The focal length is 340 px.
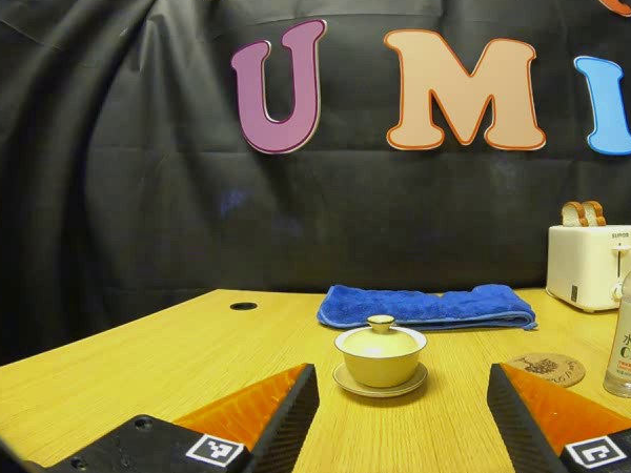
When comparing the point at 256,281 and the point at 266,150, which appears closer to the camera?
the point at 266,150

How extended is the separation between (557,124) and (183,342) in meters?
0.86

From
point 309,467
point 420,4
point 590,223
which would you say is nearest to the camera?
point 309,467

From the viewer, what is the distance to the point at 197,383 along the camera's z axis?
1.062ft

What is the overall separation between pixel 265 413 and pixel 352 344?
0.20 meters

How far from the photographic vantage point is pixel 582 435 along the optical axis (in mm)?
62

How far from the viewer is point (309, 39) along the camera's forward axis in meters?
0.55

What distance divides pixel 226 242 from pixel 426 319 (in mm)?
518

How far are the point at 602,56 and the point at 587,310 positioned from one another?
2.412 feet

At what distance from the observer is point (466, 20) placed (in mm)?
578

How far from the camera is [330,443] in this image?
21.9 centimetres

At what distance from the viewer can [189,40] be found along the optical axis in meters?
0.75

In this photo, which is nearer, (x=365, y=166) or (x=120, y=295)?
(x=365, y=166)

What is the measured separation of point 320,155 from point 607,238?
58.3 cm

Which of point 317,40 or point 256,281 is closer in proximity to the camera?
point 317,40

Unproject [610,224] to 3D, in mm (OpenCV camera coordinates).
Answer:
(663, -28, 549)

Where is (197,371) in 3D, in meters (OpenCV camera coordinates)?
(-0.149, 0.176, 0.353)

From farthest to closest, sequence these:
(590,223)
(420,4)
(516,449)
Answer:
1. (420,4)
2. (590,223)
3. (516,449)

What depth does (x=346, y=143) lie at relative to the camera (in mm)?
680

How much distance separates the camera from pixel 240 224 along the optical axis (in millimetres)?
779

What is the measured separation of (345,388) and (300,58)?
2.060 ft

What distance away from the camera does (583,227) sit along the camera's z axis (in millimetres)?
439

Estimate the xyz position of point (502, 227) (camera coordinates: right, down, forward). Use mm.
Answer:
(387, -20, 624)
